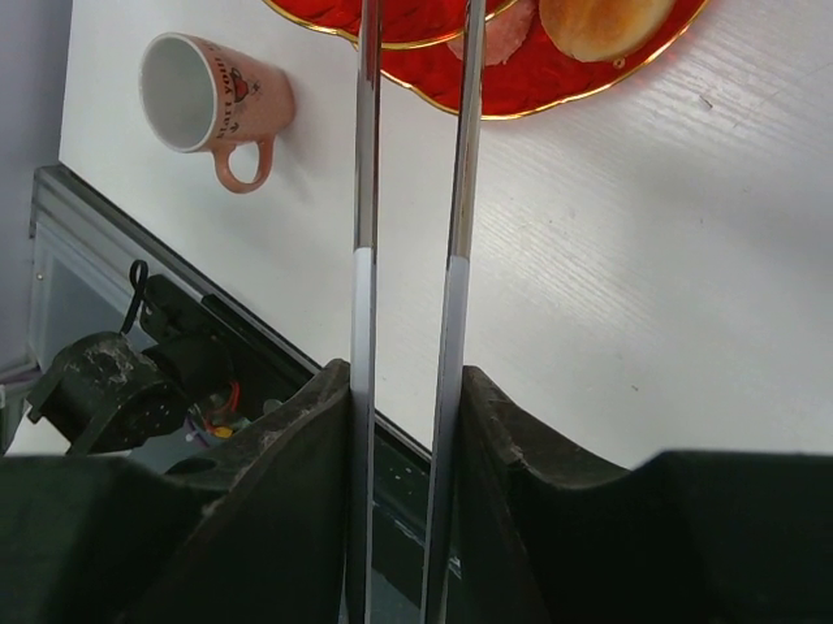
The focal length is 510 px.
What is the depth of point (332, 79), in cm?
36.1
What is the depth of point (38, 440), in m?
0.363
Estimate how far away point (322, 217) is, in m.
0.399
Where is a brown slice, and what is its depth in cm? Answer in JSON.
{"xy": [591, 31], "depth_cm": 24.0}
